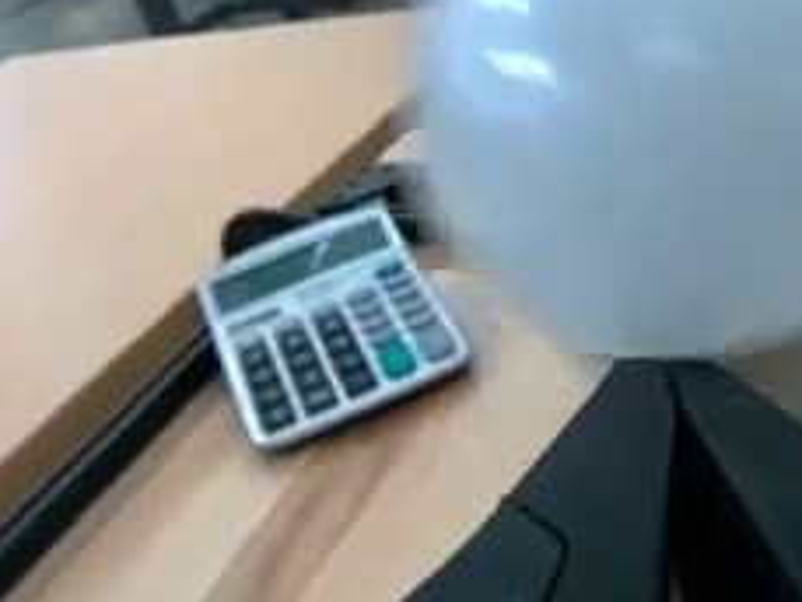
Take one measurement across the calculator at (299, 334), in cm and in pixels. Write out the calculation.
Actual size ≈ 11.7 cm
Edges: (226, 364), (427, 284)
Size in the image = √((427 − 226)² + (364 − 284)²) = 216 px
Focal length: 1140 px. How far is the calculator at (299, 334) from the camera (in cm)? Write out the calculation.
Depth = focal length × actual size / size in the image = 1140 × 11.7 / 216 = 61.8 cm
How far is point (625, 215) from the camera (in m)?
0.113
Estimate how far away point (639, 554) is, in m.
0.066
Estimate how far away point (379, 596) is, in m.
0.462
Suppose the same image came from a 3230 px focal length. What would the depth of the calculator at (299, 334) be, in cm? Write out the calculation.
Depth = focal length × actual size / size in the image = 3230 × 11.7 / 216 = 175.0 cm
